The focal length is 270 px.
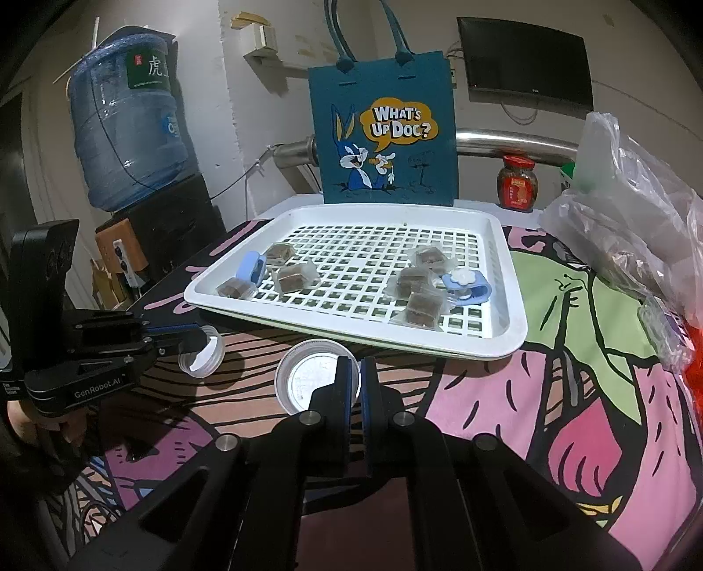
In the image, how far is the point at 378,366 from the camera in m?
0.191

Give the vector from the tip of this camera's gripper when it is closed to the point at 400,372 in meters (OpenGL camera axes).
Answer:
(0.032, -0.019, -0.055)

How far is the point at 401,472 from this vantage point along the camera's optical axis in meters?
0.062

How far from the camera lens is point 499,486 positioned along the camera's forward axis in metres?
0.044

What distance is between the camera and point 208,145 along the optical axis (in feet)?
1.640

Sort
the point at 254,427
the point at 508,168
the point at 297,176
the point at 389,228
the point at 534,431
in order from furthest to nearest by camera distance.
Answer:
the point at 297,176 > the point at 508,168 > the point at 389,228 > the point at 254,427 > the point at 534,431

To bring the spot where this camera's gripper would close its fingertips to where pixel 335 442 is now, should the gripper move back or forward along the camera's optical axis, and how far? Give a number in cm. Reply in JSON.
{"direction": "back", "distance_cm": 6.0}

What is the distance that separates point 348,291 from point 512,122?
60.87 inches

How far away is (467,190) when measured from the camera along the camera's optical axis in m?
1.407

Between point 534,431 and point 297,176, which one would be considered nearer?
point 534,431

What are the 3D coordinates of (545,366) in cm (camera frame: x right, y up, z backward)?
(14.4, -5.4, -16.1)

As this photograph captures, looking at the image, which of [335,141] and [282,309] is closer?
[282,309]

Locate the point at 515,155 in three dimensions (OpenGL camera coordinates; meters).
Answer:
(0.316, 0.272, -0.407)

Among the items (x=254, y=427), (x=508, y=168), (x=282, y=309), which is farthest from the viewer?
(x=508, y=168)

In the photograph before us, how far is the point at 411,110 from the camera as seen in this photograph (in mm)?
374

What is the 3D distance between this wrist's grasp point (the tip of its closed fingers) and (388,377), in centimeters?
6.2

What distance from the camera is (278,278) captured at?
257 mm

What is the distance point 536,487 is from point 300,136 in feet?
2.723

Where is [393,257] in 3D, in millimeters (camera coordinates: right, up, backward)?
(45, 42, -298)

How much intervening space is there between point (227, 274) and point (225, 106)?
423mm

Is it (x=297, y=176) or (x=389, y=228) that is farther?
(x=297, y=176)

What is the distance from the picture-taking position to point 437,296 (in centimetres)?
20.0

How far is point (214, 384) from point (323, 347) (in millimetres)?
117

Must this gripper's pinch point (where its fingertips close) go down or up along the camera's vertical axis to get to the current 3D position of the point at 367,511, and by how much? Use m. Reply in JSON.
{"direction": "down", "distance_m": 0.077}

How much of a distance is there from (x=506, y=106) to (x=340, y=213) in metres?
1.409

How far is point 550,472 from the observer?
98 millimetres

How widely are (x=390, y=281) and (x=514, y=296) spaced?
0.115 metres
